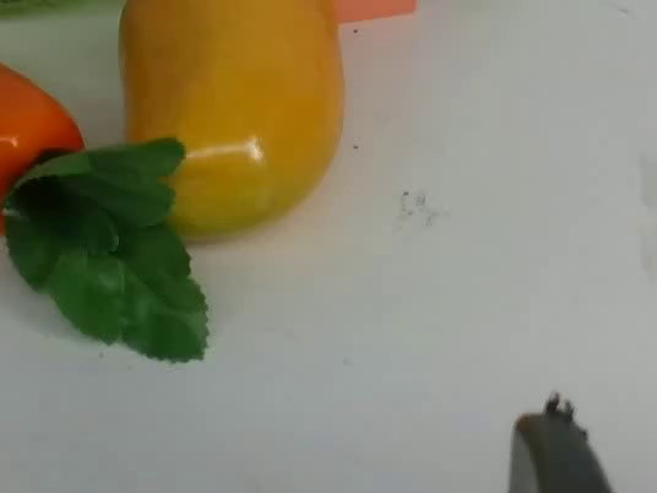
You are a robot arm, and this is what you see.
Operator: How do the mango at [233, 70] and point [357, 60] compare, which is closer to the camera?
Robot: mango at [233, 70]
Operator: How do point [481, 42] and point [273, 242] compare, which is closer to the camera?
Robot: point [273, 242]
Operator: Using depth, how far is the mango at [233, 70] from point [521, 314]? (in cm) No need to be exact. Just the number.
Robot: 10
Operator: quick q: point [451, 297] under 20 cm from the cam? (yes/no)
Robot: no
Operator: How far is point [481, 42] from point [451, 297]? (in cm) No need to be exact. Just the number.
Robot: 12
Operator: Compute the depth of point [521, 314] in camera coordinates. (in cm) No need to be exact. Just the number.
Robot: 29
